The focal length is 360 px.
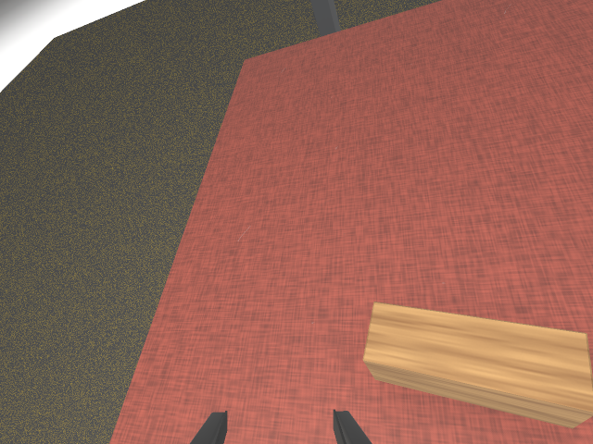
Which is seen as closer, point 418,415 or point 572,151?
point 418,415

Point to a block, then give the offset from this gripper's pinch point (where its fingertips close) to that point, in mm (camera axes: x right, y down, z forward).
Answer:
(484, 362), offset (105, 2, 62)

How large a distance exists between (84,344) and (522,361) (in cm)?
158.8

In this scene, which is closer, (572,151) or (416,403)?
(416,403)

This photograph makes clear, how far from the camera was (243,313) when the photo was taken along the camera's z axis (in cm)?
31.3

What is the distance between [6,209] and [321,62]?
2649 millimetres

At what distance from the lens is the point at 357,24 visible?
218.2 cm

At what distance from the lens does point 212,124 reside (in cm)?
205.5

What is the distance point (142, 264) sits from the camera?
1.55m

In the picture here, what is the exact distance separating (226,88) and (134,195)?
0.91m

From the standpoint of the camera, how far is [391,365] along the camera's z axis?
0.673 feet

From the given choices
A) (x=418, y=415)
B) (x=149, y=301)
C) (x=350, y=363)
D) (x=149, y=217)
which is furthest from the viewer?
(x=149, y=217)

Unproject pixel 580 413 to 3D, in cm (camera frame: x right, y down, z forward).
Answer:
(13.5, 9.2, 17.4)

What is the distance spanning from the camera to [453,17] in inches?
18.79

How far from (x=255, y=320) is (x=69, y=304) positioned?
1609 mm

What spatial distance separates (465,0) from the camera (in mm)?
491

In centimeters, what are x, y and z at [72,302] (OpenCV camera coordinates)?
(-99.8, 35.7, 155.4)

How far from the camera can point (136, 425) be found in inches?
11.13
